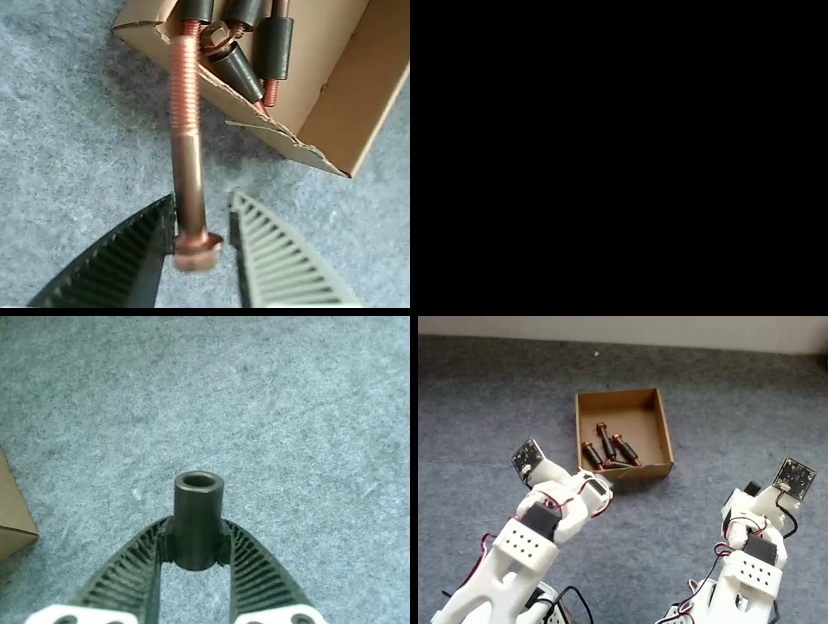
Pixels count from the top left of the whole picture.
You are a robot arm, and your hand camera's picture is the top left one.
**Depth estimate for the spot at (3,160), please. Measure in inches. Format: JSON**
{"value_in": 6.5}

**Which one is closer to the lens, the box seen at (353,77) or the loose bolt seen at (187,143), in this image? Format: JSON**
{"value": "loose bolt"}

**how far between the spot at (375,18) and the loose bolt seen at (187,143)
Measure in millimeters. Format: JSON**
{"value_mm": 210}

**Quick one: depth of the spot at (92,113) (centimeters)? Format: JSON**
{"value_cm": 18.2}

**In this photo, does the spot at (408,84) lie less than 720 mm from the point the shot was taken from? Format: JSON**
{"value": true}

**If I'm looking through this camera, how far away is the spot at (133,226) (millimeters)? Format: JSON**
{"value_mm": 114}

